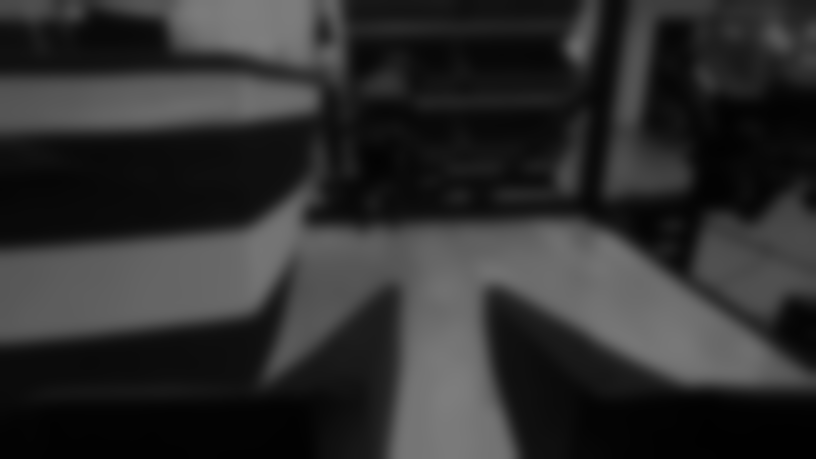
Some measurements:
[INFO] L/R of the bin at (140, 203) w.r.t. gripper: left
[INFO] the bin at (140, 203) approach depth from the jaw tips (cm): 13.2
